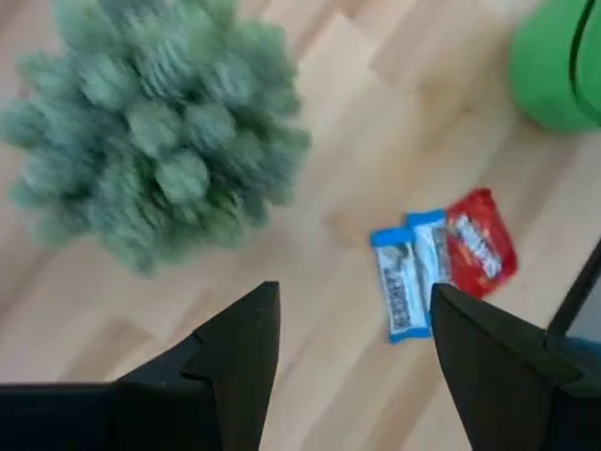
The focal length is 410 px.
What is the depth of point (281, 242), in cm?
31.1
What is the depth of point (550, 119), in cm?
32.9
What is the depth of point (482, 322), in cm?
8.0
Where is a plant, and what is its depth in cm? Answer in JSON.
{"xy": [159, 138], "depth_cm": 16.0}
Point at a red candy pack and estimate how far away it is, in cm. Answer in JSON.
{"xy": [480, 242], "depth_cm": 34.5}
